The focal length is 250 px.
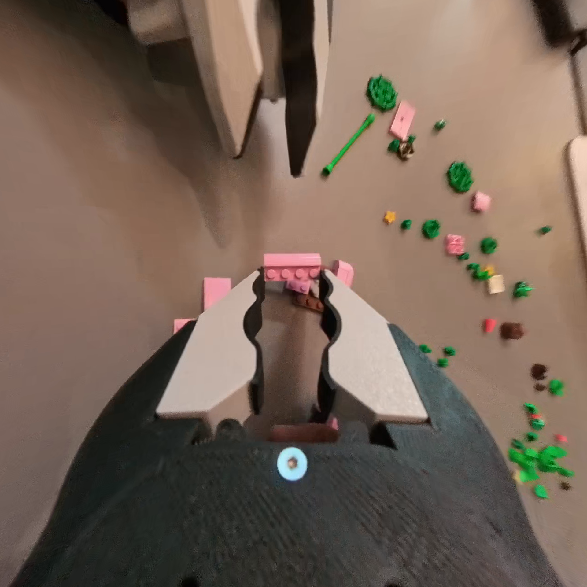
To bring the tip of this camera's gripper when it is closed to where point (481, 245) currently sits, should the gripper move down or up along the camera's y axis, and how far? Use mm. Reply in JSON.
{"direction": "up", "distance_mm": 31}

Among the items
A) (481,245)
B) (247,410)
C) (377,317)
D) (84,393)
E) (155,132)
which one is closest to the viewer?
(247,410)

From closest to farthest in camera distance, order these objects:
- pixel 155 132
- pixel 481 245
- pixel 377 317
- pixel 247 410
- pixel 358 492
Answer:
pixel 358 492 < pixel 247 410 < pixel 377 317 < pixel 155 132 < pixel 481 245

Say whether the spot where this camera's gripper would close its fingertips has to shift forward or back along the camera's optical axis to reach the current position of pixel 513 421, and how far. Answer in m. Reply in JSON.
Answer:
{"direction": "forward", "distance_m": 0.078}

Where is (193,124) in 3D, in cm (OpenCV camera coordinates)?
(-6.4, -10.7, 15.7)

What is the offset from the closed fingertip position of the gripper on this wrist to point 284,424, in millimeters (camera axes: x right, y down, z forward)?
(-6, 100, 9)

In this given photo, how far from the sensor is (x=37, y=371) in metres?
0.123

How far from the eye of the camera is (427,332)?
0.206 meters

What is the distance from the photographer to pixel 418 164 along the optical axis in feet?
0.712

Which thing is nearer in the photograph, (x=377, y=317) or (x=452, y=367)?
(x=377, y=317)

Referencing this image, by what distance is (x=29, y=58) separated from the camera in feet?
0.430

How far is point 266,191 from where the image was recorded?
16.9cm

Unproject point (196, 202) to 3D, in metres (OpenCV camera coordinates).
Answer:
(-0.061, -0.057, 0.154)

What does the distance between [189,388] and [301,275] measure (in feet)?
0.284

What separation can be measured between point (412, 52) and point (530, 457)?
387 millimetres

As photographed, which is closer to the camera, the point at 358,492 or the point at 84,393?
the point at 358,492

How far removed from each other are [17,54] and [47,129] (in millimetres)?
41

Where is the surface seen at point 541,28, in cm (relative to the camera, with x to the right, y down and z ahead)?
(30.0, -32.1, 29.8)

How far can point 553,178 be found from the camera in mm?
283

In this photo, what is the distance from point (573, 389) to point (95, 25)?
50.1 cm

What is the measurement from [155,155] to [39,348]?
0.122 m

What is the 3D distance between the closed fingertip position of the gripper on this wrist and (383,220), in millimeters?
98

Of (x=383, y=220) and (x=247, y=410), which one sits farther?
(x=383, y=220)

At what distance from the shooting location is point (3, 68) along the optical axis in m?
0.127

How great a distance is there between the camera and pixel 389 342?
84 mm

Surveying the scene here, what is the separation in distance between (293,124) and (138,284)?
0.385 feet

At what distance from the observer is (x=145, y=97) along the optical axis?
14.9cm
